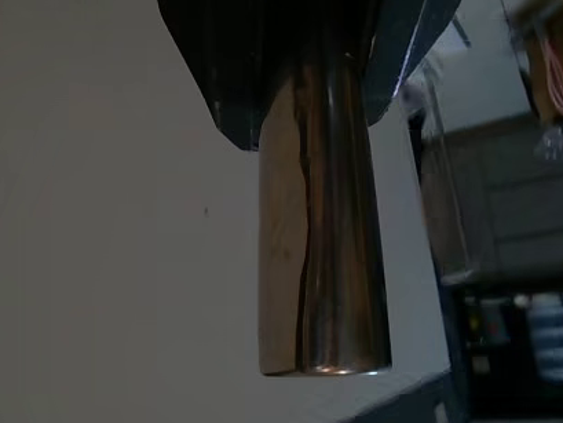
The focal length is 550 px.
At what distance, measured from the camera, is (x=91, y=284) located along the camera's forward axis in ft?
1.40

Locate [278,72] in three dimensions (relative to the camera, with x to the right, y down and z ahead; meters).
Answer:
(0.000, -0.019, 0.074)

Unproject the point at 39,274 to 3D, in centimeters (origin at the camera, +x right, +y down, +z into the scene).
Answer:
(-17.8, 4.7, 38.8)

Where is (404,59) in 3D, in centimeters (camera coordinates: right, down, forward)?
(1.6, -2.0, 7.4)

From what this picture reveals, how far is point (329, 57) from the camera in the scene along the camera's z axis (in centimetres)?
7.3

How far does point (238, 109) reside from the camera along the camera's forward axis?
8.1 centimetres

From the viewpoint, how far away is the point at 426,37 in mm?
72

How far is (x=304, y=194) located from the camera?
69 mm

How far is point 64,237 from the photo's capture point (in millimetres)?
411

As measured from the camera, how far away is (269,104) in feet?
0.25

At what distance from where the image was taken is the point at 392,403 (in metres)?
0.98

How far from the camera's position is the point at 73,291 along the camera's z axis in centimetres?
41.0
